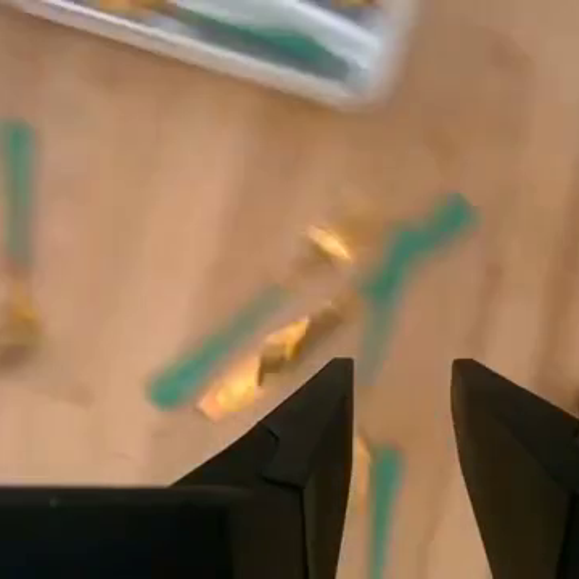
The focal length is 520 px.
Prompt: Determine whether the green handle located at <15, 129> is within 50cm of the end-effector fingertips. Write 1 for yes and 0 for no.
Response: 1

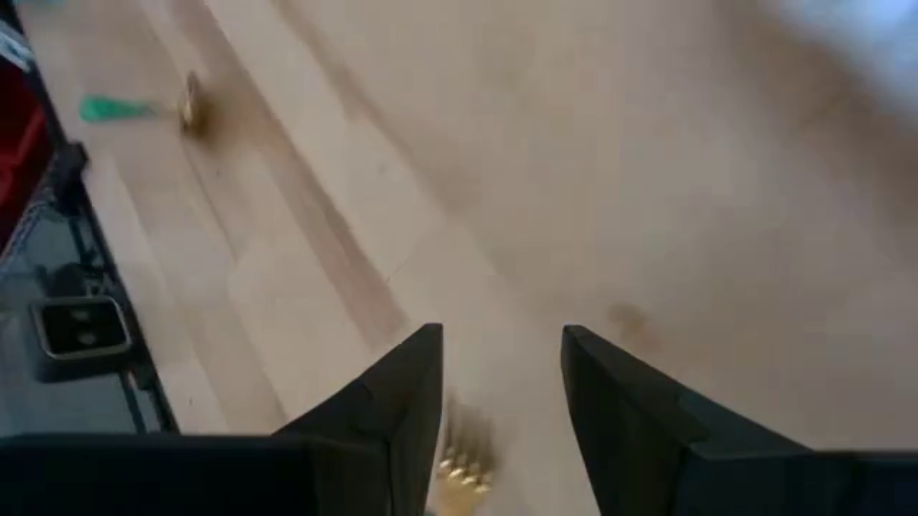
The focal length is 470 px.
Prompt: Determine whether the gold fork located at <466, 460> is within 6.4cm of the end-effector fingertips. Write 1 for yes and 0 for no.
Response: 0

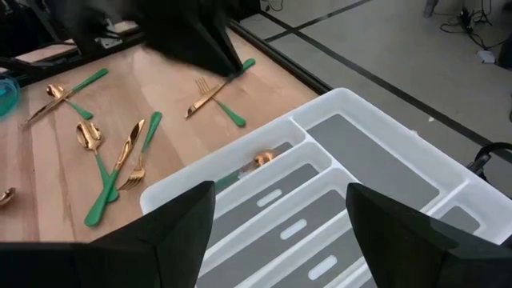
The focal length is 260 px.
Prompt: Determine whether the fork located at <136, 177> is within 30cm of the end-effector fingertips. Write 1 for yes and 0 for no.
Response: 0

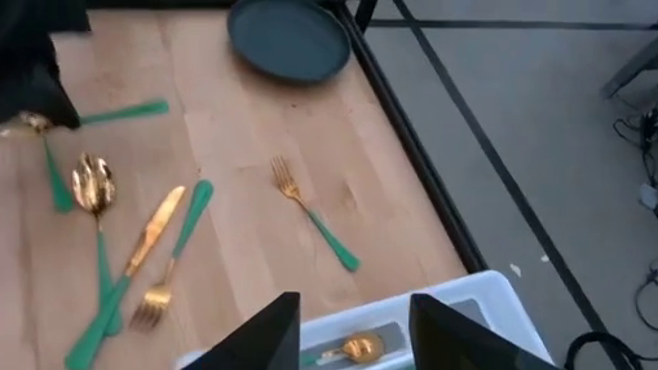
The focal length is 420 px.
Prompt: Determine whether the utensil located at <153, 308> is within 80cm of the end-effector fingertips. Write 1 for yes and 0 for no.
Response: 1

